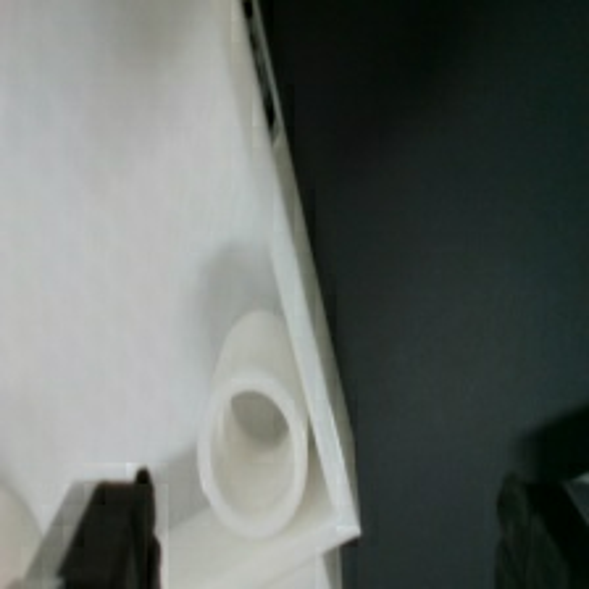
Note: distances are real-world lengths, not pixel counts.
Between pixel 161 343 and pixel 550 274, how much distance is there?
0.445 feet

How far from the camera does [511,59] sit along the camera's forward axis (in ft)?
0.418

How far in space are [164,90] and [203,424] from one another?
61mm

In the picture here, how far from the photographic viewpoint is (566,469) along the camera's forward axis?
156 mm

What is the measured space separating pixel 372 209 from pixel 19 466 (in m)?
0.146

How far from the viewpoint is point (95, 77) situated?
13.2 cm

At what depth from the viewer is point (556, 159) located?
0.133 m

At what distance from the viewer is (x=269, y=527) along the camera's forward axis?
0.138m

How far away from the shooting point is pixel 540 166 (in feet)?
0.439

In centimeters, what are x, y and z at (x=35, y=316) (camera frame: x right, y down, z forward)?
(-9.4, 0.5, 14.9)

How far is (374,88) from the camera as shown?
13.0 cm

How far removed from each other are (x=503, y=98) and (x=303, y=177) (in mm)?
64

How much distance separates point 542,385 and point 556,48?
0.214 feet

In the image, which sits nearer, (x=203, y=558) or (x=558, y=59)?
(x=558, y=59)

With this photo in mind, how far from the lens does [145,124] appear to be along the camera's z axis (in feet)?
0.440

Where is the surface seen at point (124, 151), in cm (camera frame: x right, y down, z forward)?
(-5.7, -2.6, 13.6)

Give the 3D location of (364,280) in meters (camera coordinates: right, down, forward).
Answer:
(0.023, -0.002, 0.143)

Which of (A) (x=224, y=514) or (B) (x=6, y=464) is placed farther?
(B) (x=6, y=464)

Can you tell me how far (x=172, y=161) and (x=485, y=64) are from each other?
100 mm

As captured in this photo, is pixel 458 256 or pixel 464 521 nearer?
pixel 458 256

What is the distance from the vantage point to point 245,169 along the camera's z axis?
136 millimetres
